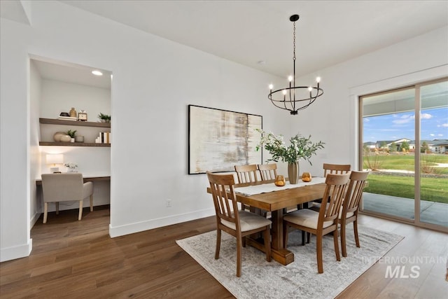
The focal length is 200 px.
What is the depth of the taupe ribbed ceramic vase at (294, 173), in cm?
275.4
